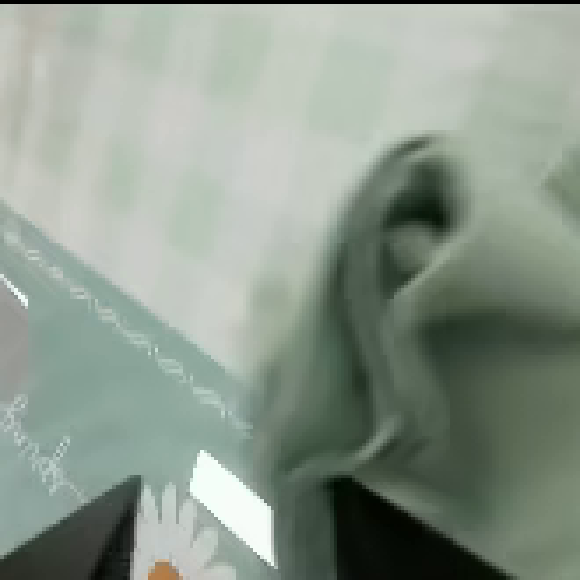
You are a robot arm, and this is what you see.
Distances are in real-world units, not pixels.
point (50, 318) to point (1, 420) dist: 4.0 in
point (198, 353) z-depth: 16.2 in
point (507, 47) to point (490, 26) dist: 0.5 in
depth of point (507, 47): 11.6 in
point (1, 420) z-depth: 22.4 in
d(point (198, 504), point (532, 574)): 7.0 in
